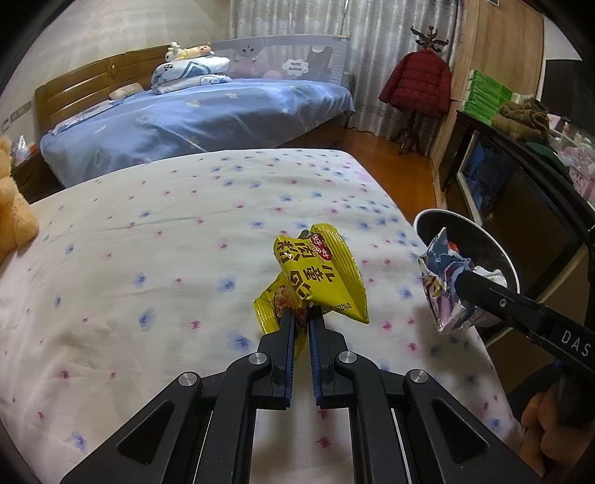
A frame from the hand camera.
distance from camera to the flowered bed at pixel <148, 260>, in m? 0.175 meters
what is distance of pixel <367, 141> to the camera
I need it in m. 1.998 meters
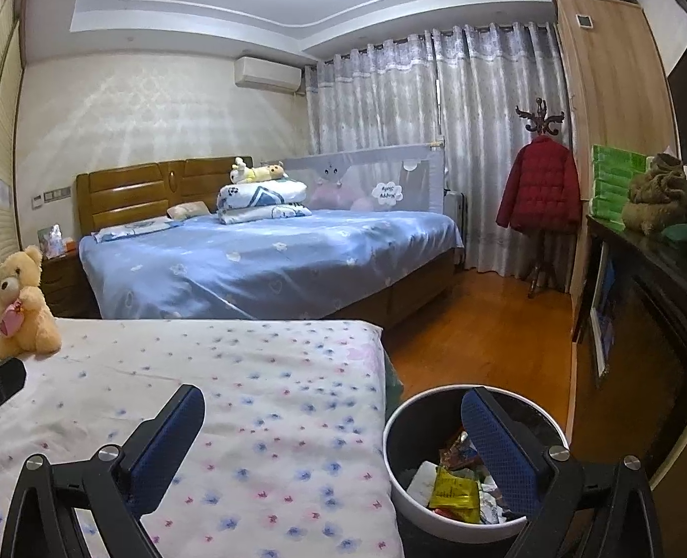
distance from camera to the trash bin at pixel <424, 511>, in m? 0.185 meters
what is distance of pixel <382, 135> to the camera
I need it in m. 2.790 meters
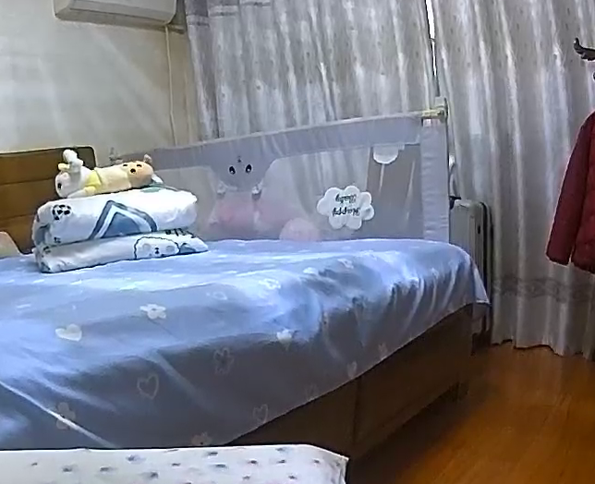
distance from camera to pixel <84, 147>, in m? 3.083 meters
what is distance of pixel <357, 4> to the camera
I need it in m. 2.859 meters
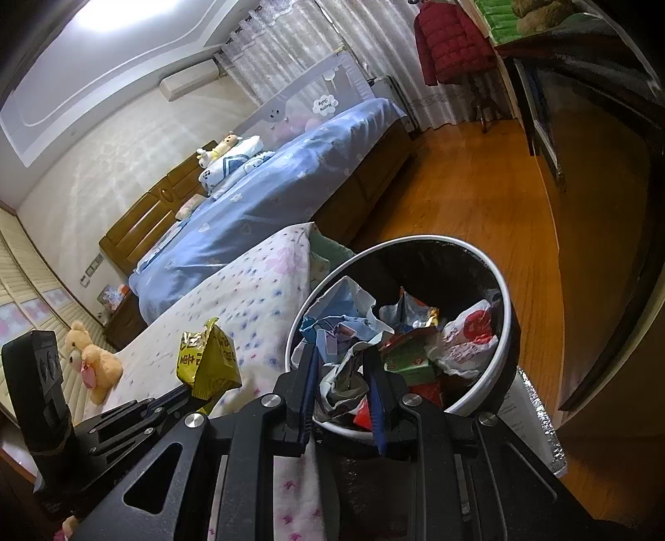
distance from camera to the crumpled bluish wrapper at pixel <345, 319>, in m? 0.135 meters
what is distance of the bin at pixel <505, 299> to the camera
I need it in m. 0.153 meters
